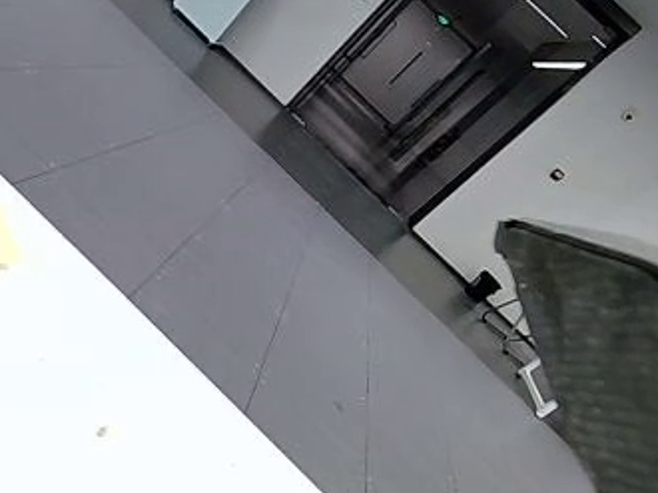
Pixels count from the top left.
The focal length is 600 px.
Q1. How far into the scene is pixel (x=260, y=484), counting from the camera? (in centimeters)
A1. Approximately 41.8 cm

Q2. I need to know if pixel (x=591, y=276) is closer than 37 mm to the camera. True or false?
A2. False

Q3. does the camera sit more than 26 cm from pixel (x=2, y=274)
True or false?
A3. True

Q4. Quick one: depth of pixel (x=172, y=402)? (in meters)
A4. Approximately 0.402 m

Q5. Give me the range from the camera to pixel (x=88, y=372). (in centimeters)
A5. Approximately 35.9 cm

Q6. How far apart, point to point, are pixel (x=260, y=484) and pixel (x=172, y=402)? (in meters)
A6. Approximately 0.083 m

